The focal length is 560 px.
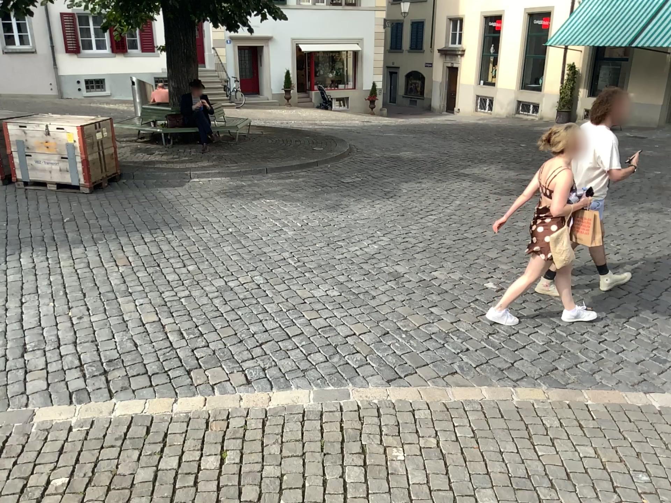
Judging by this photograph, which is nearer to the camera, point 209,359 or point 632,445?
point 632,445

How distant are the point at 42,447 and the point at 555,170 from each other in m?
3.86

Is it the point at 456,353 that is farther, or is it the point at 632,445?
the point at 456,353

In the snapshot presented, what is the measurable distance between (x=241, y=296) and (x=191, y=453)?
1.98 m

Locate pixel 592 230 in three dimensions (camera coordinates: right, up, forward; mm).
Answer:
(2016, 163, 4277)

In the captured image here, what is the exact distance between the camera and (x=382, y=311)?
4.77 metres

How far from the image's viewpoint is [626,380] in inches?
154

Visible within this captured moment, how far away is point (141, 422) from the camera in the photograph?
3.37 meters

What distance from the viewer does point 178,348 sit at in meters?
4.15

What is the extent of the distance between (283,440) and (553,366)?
6.83ft

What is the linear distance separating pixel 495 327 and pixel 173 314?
2.65 meters

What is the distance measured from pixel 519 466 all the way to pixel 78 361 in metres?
2.99

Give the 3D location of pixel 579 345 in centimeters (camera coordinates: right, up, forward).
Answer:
(192, -72, 428)

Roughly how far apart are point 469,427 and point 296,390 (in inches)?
44.6

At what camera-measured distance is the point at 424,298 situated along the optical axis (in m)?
5.00

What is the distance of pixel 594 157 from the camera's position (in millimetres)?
4602

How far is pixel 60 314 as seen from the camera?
15.1 feet

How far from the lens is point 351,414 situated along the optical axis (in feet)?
11.4

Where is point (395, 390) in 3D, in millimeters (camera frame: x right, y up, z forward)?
(444, -934, 3752)

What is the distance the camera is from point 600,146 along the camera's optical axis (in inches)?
181
